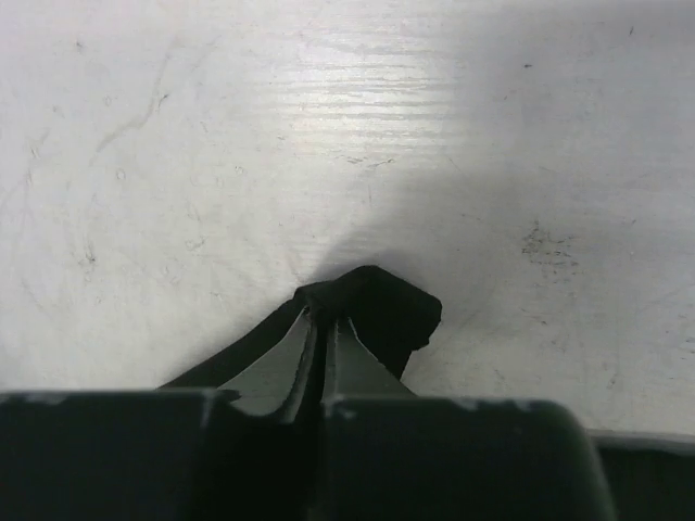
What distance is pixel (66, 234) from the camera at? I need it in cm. Approximately 19.7 cm.
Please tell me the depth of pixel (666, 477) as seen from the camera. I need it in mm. That's 150 mm.
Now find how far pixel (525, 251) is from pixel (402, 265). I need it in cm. Best guess: 4.2 cm.
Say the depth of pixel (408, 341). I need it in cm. 16.4 cm or so.
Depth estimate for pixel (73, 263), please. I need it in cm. Around 20.2 cm.
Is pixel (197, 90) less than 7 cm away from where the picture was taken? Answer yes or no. no
